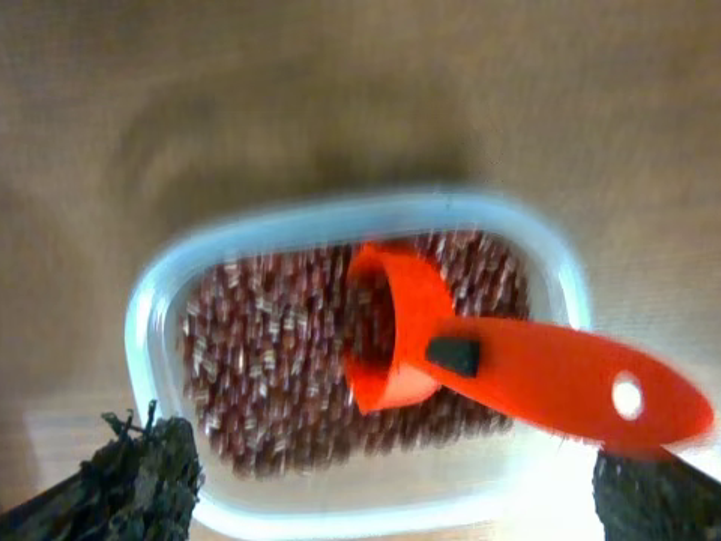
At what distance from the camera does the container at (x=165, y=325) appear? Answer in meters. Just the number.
0.18
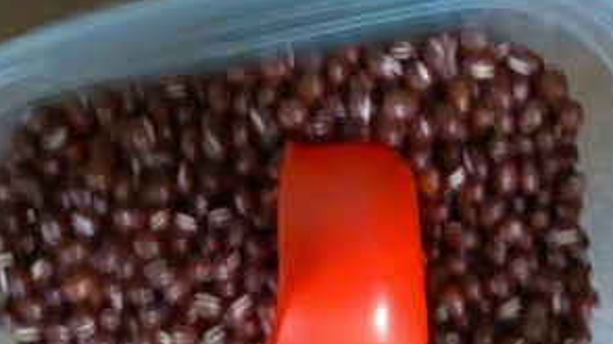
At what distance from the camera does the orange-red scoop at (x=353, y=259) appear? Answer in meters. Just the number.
0.13
